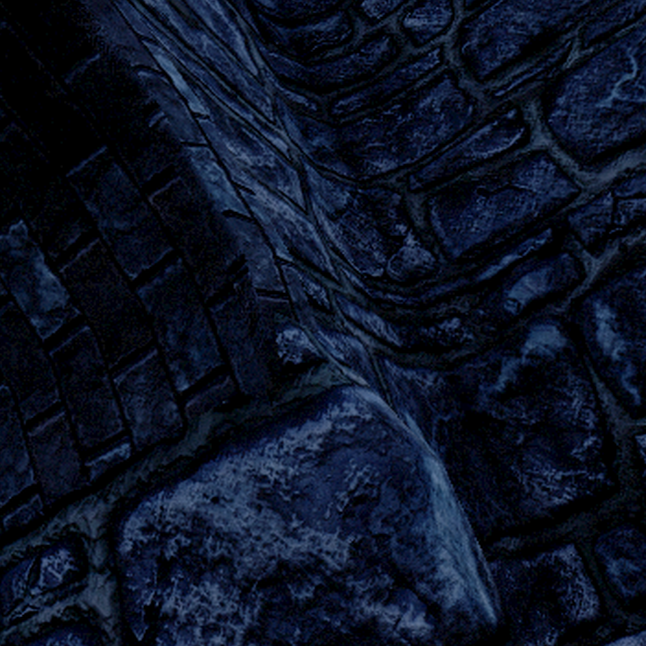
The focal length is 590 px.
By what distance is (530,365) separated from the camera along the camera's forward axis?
265 centimetres

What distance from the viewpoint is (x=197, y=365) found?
1.48m

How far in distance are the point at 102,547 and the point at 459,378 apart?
67.5 inches

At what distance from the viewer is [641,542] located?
2249 mm

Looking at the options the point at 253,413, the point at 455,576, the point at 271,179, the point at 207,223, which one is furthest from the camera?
the point at 271,179

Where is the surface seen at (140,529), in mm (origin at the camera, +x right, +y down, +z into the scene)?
(-434, 499, 1457)

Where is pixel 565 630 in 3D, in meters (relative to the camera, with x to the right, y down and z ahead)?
(0.95, 1.19, 2.19)

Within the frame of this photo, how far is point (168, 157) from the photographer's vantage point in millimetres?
1507

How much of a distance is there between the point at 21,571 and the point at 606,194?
8.83 ft

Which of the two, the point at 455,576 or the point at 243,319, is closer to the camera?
the point at 455,576

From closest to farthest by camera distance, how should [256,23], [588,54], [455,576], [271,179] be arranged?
[455,576] < [271,179] < [588,54] < [256,23]

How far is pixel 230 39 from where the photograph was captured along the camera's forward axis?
291 cm

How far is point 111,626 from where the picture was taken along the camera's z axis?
1426mm

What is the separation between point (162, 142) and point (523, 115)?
2.17 metres

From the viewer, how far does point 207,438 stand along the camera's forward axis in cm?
143

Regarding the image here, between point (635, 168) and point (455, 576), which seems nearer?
point (455, 576)

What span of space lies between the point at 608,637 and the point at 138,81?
248cm

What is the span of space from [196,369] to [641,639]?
200 cm

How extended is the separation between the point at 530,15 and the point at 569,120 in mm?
711

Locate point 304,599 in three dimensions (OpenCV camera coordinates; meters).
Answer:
(-0.03, 0.56, 1.19)

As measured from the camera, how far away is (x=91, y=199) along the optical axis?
1593 millimetres

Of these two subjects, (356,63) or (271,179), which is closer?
(271,179)

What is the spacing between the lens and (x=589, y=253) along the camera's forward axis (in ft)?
8.68
